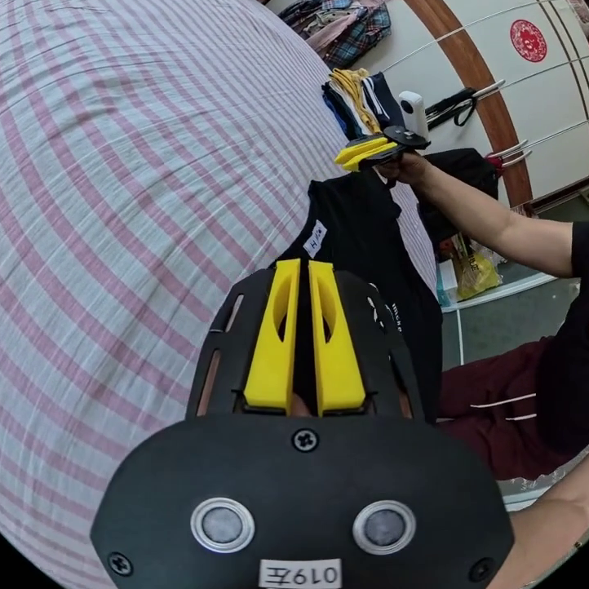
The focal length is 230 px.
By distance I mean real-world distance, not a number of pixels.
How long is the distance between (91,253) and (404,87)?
5.317 ft

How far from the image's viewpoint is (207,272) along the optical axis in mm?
191

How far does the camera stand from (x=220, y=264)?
0.658 feet

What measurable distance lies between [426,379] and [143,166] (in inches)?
25.66

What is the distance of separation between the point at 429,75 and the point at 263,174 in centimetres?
144.3

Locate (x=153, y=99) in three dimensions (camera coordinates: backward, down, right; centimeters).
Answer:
(-15.7, -19.7, -15.2)

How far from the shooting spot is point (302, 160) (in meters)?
0.326

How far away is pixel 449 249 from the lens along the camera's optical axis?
1.852m

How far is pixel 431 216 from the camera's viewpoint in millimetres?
1365

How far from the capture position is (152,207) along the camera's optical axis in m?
0.160

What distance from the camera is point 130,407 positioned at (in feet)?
0.423

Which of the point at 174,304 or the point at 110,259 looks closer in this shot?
the point at 110,259

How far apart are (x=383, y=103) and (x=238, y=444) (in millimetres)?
755

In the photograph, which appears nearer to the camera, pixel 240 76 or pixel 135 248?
pixel 135 248

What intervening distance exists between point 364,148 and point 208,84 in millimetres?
255

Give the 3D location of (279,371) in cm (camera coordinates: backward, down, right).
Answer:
(-7.3, 2.5, -0.5)

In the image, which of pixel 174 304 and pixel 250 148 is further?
pixel 250 148

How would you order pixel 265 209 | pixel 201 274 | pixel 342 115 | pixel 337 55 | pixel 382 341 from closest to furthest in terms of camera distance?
pixel 382 341, pixel 201 274, pixel 265 209, pixel 342 115, pixel 337 55

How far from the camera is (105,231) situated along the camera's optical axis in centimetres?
13.1

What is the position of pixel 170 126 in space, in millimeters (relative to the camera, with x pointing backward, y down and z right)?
(-172, -166, -129)

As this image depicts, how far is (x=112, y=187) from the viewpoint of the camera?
13.5 centimetres

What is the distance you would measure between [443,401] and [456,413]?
0.060 metres

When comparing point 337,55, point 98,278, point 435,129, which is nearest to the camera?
point 98,278
